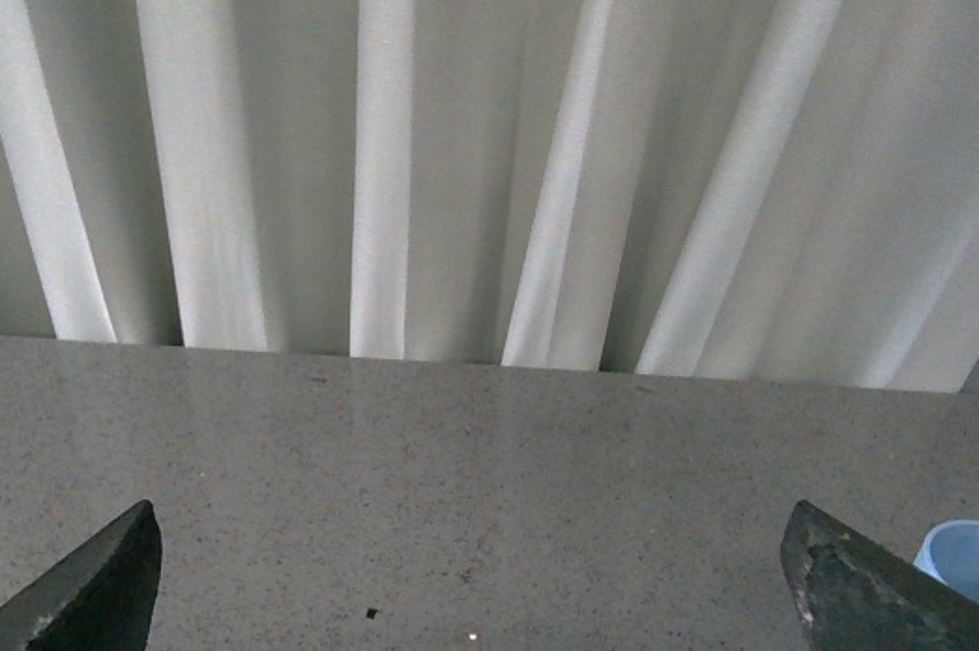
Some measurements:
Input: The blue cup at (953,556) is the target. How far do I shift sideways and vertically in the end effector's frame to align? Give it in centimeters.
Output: right: 26.5 cm, down: 18.9 cm
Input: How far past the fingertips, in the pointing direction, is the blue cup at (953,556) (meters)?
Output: around 0.190 m
